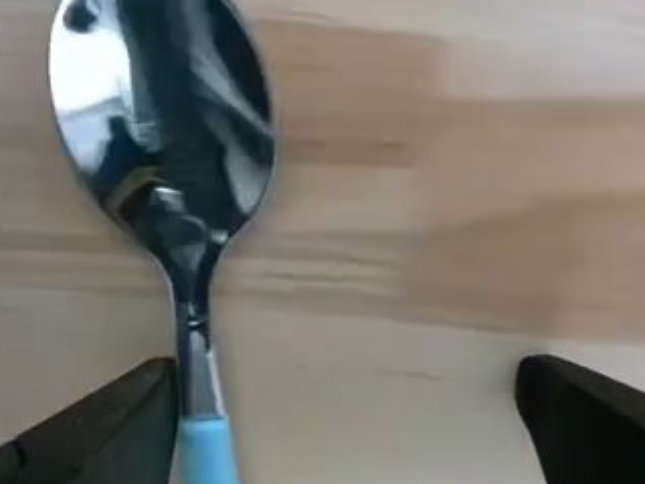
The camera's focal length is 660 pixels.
The camera is separated from point (227, 276) by 102 mm.
The camera is separated from point (369, 27) by 87 mm.
The camera is separated from point (132, 476) by 81 mm.
